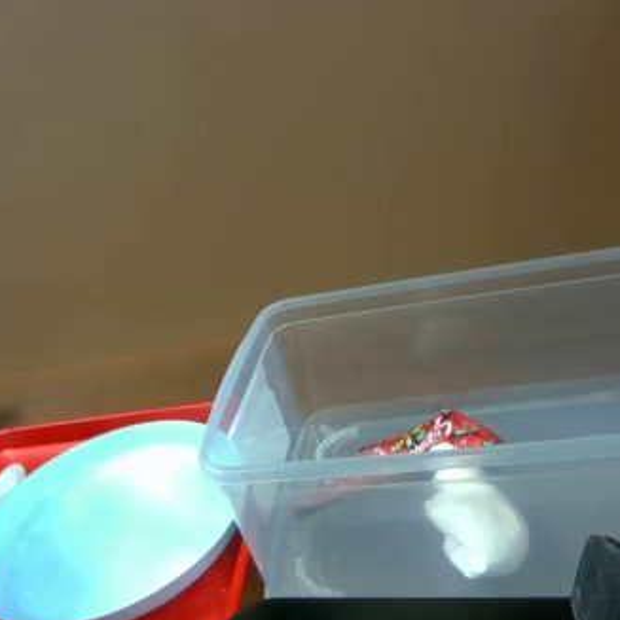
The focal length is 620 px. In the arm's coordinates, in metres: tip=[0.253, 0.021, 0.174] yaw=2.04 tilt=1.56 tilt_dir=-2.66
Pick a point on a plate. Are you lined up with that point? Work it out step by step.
Plate: at (107, 531)
Going straight down, the gripper lands: below the image
Error right in the image: about -0.159 m
Error up in the image: about 0.233 m
Image right, in the arm's axes = (cos(yaw), sin(yaw)) = (cos(2.04), sin(2.04)) = (-0.452, 0.892)
Image up, in the arm's axes = (-sin(yaw), cos(yaw)) = (-0.892, -0.452)
Move = error right * image right + error up * image up = -0.159 * (-0.452, 0.892) + 0.233 * (-0.892, -0.452) = (-0.136, -0.247) m
Target = tip + move = (0.253, 0.021) + (-0.136, -0.247) = (0.117, -0.226) m
Length of the move = sqrt((-0.136)^2 + (-0.247)^2) = 0.282 m
Lined up (within 0.02 m)? 0.282 >= 0.02, so no
